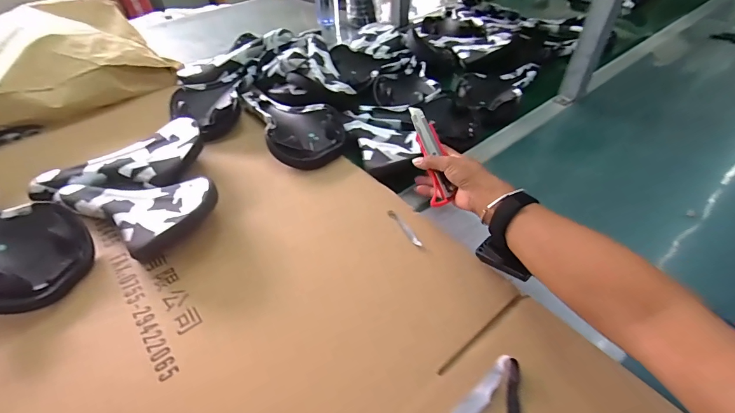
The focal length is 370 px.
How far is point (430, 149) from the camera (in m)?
0.535
